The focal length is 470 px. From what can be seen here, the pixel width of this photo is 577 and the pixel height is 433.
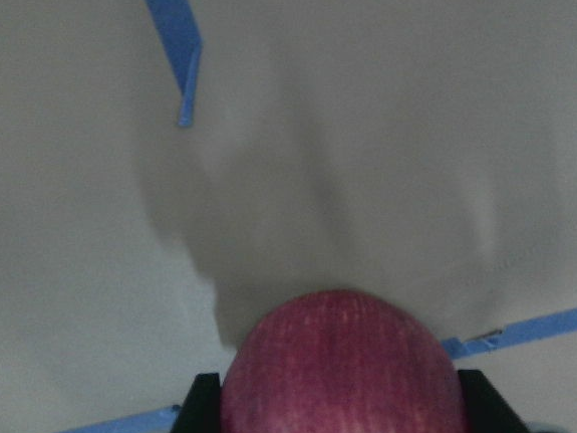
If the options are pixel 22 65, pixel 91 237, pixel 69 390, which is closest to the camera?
pixel 22 65

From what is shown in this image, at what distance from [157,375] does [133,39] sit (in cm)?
11.1

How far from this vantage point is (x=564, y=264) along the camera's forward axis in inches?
5.72

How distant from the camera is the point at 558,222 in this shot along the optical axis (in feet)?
0.457

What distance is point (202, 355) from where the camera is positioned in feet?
0.531

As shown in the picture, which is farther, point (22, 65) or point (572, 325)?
point (572, 325)

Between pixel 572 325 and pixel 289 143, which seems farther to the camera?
pixel 572 325

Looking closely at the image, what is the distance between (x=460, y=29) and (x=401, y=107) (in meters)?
0.024

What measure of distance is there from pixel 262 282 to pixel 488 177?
0.075 m

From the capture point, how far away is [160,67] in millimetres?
122

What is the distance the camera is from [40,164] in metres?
0.133

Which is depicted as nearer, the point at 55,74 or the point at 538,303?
the point at 55,74

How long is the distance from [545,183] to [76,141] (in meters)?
0.134

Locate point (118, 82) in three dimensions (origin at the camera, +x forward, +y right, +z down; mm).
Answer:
(124, -44, -35)

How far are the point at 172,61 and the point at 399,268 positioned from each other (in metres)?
0.090

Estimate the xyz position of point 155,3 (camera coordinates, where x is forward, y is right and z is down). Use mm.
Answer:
(116, -33, -52)

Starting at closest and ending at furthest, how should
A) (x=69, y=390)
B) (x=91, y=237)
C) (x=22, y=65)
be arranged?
(x=22, y=65), (x=91, y=237), (x=69, y=390)

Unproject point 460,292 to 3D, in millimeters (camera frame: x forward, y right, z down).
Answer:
(150, 56, 25)

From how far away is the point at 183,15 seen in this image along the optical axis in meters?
0.117

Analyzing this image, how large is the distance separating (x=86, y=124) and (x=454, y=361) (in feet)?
0.460

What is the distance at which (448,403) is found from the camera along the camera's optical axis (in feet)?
0.386

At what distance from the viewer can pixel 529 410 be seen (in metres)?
0.172

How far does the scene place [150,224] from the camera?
5.56 inches
